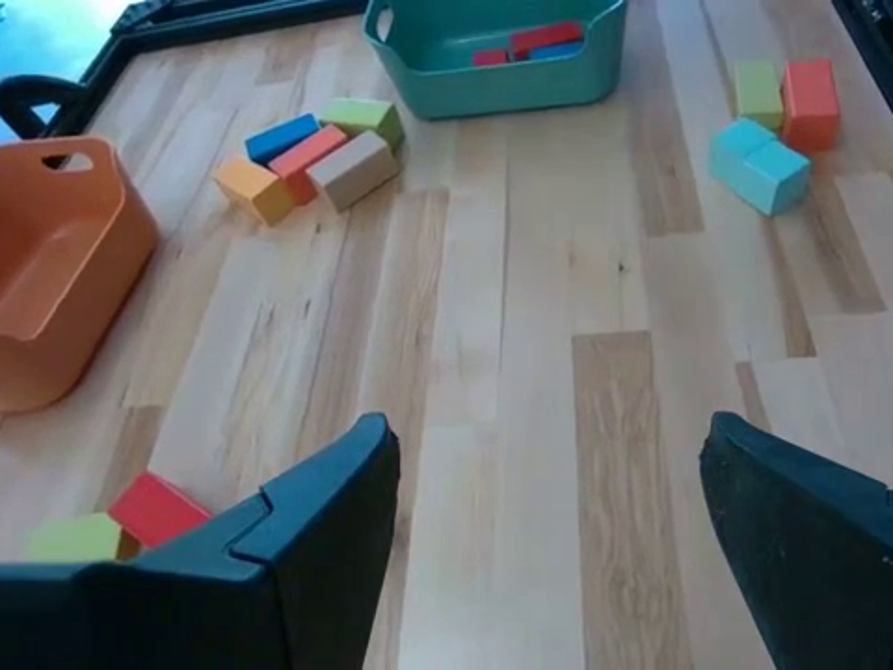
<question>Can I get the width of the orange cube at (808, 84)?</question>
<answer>Probably around 0.033 m.</answer>
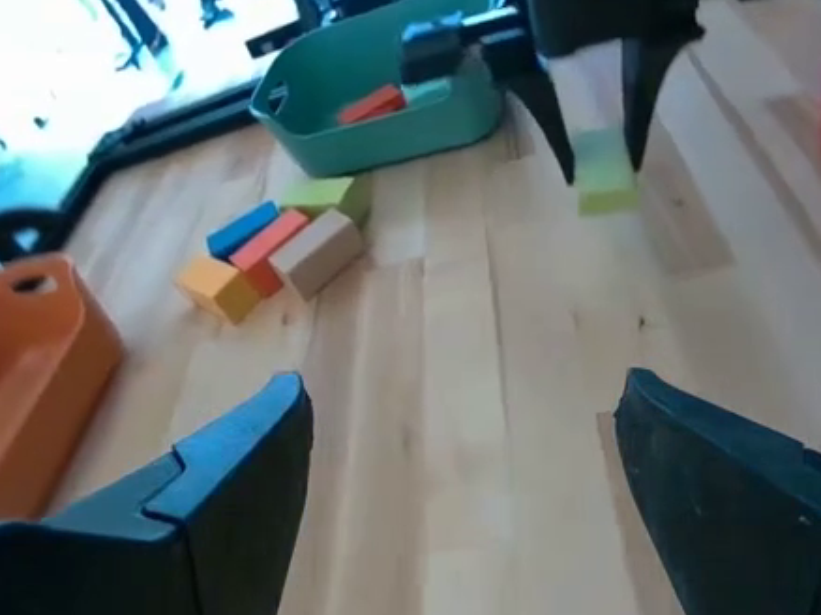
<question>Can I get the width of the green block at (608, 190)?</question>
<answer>Probably around 0.029 m.</answer>
